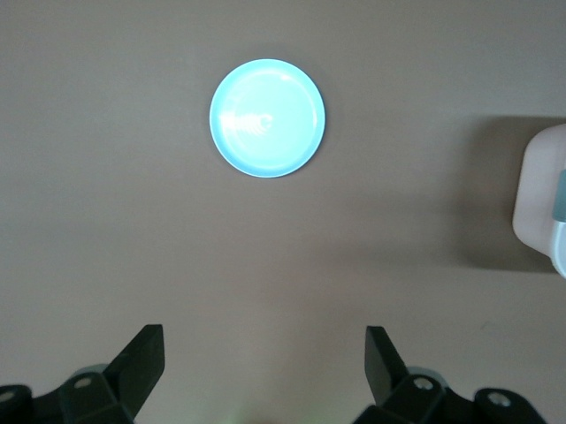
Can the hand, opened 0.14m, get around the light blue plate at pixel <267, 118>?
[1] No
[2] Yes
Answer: [1]
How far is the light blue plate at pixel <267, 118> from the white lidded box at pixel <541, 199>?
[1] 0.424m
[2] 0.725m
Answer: [1]
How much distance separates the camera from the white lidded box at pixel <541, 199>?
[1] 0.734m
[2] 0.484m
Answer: [2]
